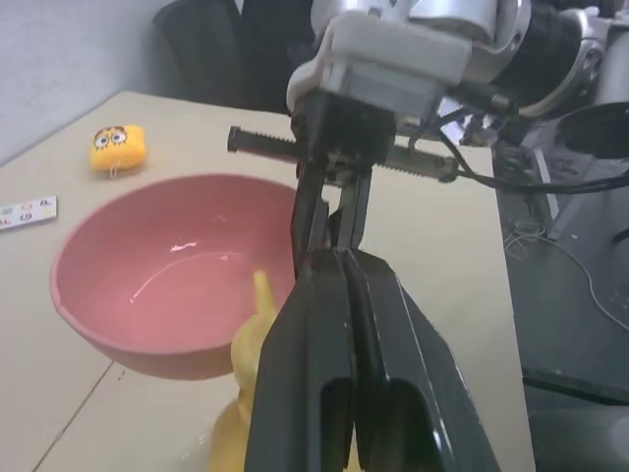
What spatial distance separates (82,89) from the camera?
716 millimetres

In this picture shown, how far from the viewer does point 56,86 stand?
668mm

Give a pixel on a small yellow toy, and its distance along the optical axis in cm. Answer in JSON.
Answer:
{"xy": [116, 147], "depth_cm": 54.3}

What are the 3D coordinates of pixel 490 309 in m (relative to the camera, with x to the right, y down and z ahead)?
(0.191, 0.078, 0.420)

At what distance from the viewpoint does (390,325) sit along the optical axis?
64mm

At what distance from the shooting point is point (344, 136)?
15.5 cm

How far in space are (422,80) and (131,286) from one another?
195mm

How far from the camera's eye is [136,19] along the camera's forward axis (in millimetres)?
793

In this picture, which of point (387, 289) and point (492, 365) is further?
point (492, 365)

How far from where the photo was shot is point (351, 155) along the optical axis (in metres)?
0.162

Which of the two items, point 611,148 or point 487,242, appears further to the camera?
point 487,242

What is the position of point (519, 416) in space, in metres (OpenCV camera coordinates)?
(0.178, 0.156, 0.335)

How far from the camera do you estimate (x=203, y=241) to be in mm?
257

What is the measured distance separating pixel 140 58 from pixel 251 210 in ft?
2.451

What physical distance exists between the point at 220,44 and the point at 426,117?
3.001ft

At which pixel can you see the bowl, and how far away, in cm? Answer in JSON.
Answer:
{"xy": [168, 285], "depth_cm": 23.7}

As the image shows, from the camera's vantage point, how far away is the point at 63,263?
18.6cm

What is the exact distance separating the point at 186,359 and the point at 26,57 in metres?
0.696

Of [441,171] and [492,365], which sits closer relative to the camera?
[441,171]
